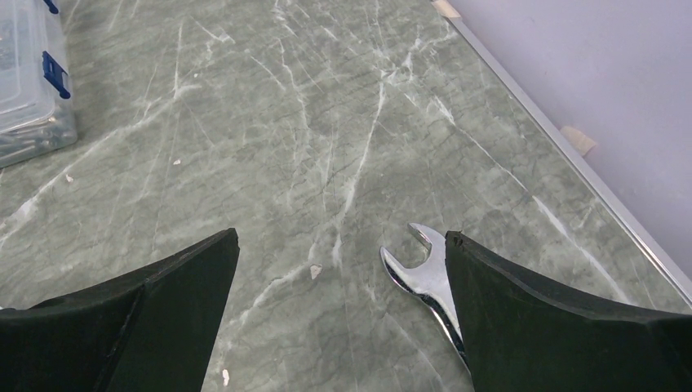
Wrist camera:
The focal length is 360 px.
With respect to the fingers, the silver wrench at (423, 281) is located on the right.
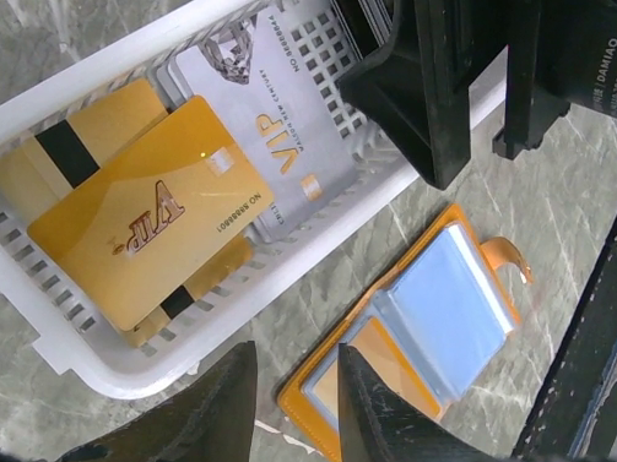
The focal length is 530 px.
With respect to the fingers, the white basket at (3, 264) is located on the left.
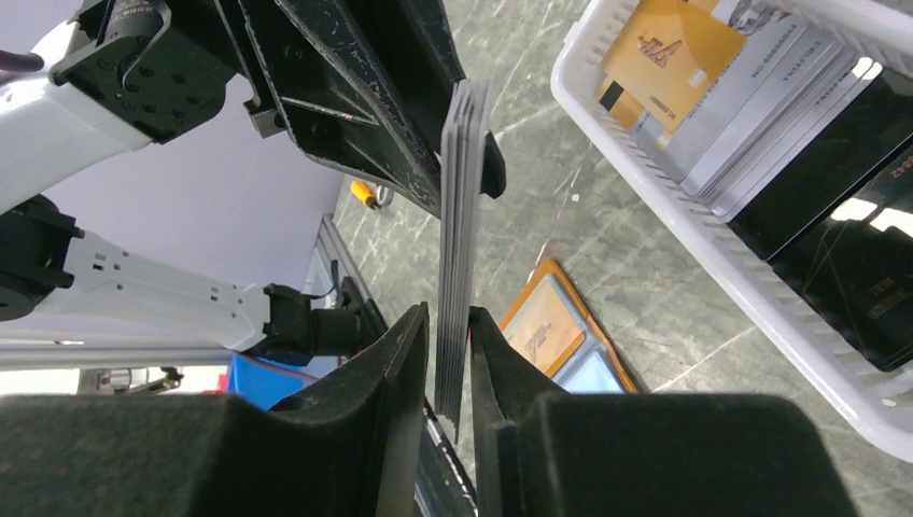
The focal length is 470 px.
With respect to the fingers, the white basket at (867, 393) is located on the right.
